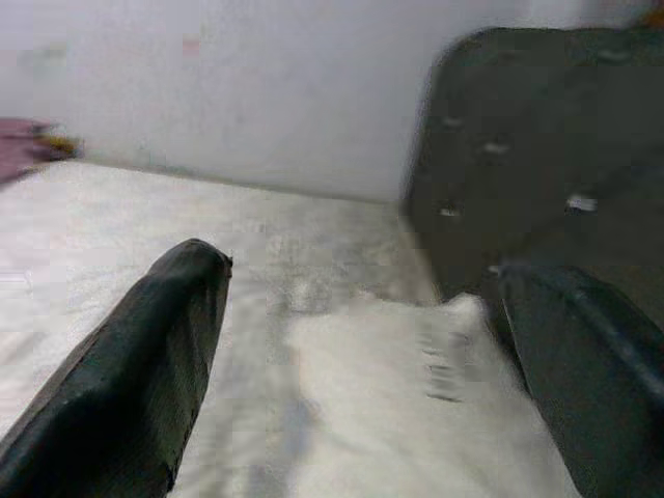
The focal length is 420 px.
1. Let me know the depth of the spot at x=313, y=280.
Roughly 92.3 cm.
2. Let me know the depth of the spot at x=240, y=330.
Roughly 74.7 cm.
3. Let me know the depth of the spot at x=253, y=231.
Roughly 107.7 cm.
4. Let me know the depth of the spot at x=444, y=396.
Roughly 44.8 cm.
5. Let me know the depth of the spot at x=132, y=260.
Roughly 87.7 cm.
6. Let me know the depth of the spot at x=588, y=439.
Roughly 7.2 cm.
